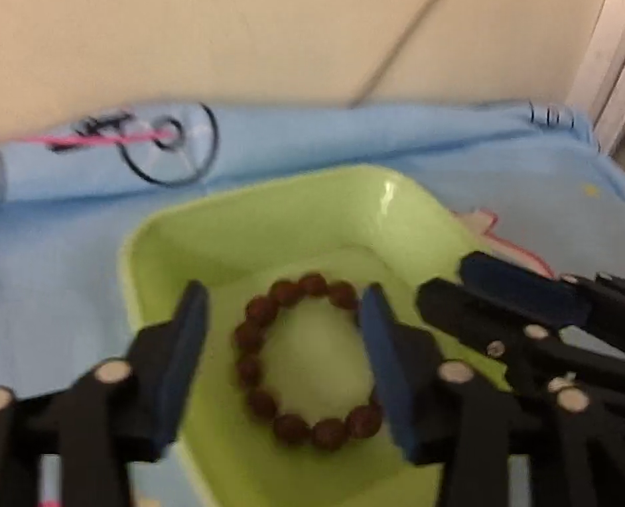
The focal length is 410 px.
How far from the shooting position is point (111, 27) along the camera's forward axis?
207 mm

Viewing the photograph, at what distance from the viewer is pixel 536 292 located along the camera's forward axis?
0.426ft

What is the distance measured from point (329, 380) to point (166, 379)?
0.13 metres

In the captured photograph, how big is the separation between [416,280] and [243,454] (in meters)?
0.14

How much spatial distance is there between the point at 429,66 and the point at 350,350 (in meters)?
0.27

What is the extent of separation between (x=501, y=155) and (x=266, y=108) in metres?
0.24

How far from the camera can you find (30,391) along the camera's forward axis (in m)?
0.16

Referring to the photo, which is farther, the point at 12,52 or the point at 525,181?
the point at 525,181

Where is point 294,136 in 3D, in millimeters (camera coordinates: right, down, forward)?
(-12, -86, 292)

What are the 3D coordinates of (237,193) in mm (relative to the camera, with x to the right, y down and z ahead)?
(-39, -31, 211)

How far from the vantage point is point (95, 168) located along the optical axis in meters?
0.23

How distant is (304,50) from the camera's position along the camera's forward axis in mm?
280

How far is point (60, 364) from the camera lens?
0.18 m

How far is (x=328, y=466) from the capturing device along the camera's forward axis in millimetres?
172

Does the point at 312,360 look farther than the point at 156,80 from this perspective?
No

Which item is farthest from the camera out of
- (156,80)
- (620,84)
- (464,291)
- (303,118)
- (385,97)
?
(620,84)

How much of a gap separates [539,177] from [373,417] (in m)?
0.32

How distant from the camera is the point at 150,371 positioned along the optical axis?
82 mm

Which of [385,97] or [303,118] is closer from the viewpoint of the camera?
[303,118]

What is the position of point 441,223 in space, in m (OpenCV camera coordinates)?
(0.075, -0.016, 0.229)

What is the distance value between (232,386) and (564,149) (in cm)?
43.0

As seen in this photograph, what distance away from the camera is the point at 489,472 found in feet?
0.18

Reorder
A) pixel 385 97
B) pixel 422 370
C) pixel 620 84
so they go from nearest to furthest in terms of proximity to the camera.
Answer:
pixel 422 370
pixel 385 97
pixel 620 84
